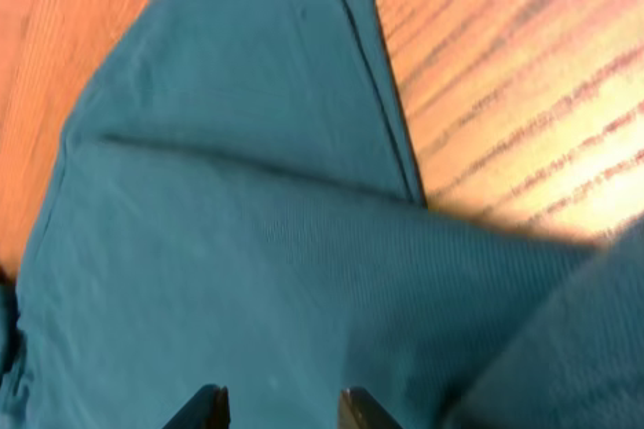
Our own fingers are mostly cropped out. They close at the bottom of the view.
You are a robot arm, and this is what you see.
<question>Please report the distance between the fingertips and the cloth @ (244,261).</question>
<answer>3.4 in</answer>
